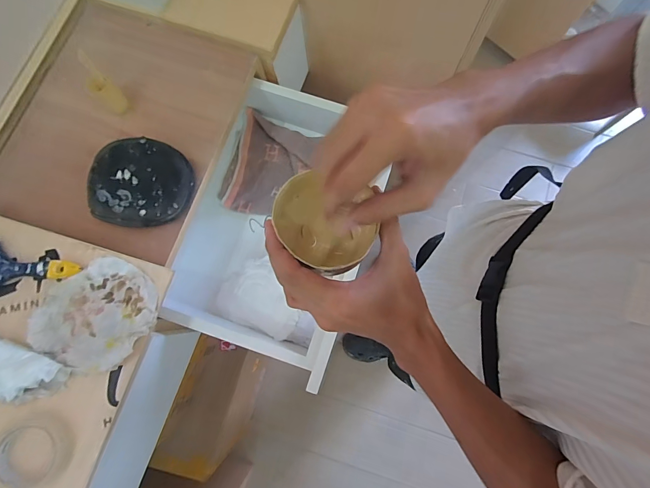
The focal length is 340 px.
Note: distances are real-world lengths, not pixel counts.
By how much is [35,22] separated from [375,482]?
161.3cm

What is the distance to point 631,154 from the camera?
261 millimetres

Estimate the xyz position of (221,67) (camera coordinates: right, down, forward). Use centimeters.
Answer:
(-19.6, -33.8, 66.3)

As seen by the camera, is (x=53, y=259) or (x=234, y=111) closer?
(x=53, y=259)

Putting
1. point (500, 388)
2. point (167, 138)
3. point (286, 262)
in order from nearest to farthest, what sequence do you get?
point (286, 262) < point (500, 388) < point (167, 138)

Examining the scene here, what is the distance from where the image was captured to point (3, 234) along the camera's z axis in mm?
570

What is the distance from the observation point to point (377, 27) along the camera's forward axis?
2.388 ft

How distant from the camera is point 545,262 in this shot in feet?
1.021

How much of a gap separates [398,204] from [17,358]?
587 millimetres

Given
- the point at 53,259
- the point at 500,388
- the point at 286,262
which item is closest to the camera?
the point at 286,262

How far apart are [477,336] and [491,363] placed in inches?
1.34

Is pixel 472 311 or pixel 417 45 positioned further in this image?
pixel 417 45

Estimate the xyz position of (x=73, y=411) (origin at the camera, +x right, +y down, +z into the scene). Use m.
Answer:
(-0.362, 0.242, 0.525)

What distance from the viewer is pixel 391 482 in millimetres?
1224

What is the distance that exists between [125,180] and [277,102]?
32.3cm

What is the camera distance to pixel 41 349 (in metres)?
0.530

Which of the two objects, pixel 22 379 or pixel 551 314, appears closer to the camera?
pixel 551 314

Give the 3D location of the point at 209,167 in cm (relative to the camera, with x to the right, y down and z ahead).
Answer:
(-20.1, -13.6, 61.8)

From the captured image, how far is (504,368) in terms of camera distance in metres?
0.349

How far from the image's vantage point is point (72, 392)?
0.533 metres

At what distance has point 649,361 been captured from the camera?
0.193 meters

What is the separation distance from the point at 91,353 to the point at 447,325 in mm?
513

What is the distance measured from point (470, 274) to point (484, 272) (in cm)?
3.4
